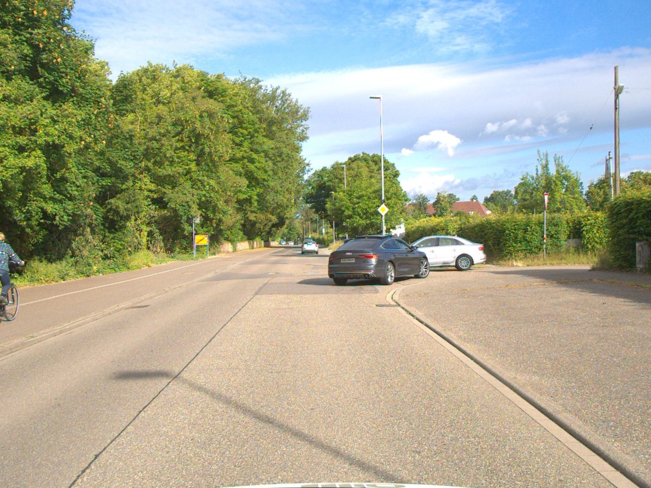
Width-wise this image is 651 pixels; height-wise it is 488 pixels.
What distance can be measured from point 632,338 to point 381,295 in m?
8.38

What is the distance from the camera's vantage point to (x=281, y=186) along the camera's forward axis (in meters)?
79.5

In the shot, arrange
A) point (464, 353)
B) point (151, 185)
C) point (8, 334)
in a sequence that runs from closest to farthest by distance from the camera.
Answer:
1. point (464, 353)
2. point (8, 334)
3. point (151, 185)

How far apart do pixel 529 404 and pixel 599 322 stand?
477cm

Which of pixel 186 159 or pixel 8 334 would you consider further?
pixel 186 159

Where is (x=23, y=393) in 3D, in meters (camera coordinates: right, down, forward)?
(-3.31, 1.56, 7.18)

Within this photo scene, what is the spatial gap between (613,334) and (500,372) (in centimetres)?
271

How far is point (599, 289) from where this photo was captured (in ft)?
47.9

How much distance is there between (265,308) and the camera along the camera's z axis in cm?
1422

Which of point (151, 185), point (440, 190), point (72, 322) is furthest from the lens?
point (151, 185)

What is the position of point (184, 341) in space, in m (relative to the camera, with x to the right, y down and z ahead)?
(-2.15, 1.43, 10.04)

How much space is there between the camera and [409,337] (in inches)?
398

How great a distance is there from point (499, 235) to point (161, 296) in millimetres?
17103

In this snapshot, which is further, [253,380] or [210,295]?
[210,295]

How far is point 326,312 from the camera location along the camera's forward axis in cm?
1341

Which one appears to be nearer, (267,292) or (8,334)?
(8,334)

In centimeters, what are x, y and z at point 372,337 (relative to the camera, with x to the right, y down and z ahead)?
(71, 136, 1005)

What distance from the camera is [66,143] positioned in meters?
20.5

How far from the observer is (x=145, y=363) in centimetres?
847

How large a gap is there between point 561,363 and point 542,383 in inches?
39.4

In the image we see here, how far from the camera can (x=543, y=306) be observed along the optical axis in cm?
1257

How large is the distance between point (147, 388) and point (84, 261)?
74.0ft

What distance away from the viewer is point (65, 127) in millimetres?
20479
